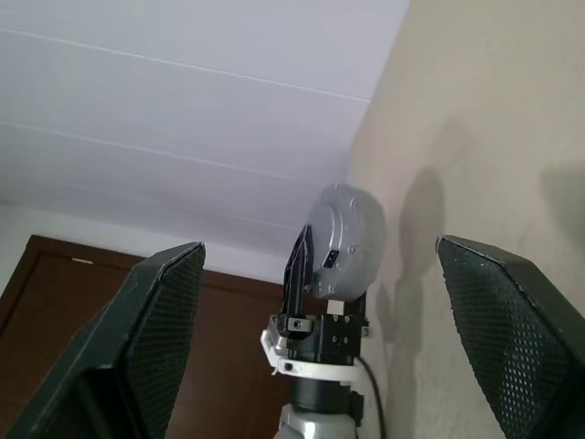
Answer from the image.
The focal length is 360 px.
The depth of the spot at pixel x=77, y=341 is 0.06 m.
A string stretched from the spot at pixel x=489, y=324 to the spot at pixel x=338, y=239 would measure 0.17 m.
From the camera's viewpoint, the farther of the spot at pixel x=338, y=239 and the spot at pixel x=533, y=245 is the spot at pixel x=338, y=239.
The distance between the lens and the spot at pixel x=473, y=285 is 0.08 m.
The straight-line distance between the spot at pixel x=456, y=314 and the spot at pixel x=77, y=341 is 0.09 m.
The spot at pixel x=503, y=344 lies at roughly 0.07 m from the camera.
In this image, the depth of the spot at pixel x=489, y=324 is roughly 0.08 m.
The spot at pixel x=456, y=314 has a depth from the camera of 0.09 m.
